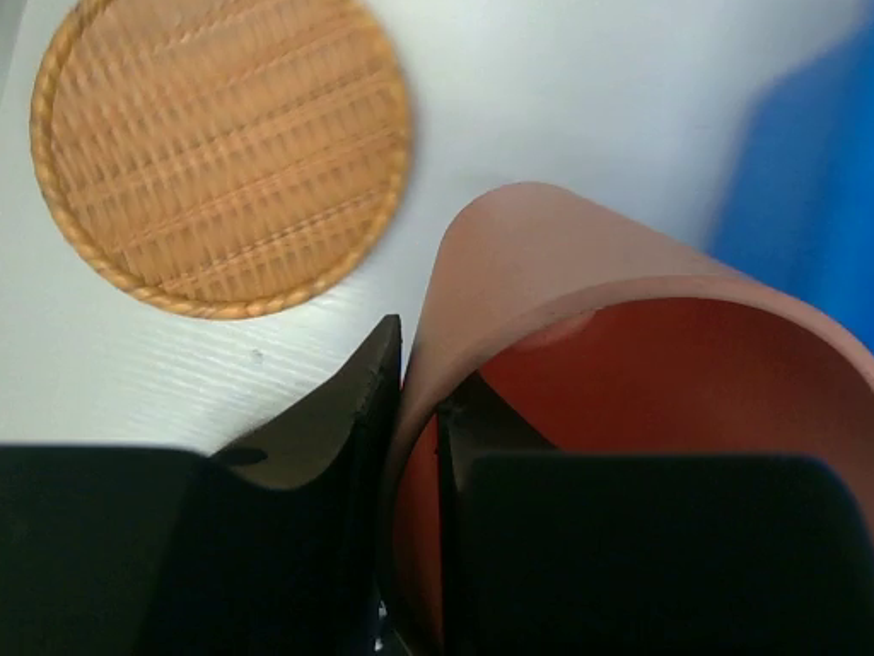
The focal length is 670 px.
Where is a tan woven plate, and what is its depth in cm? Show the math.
Pixel: (224, 127)
Endpoints: (31, 130), (408, 130)
Span in pixels = 408 - 31 = 377 px
True span ≈ 17.3 cm
Distance = focal length · true span / span in pixels = 670 · 17.3 / 377 = 30.7 cm
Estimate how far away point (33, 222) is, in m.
0.330
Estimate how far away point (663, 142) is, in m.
0.350
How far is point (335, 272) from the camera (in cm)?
31.9
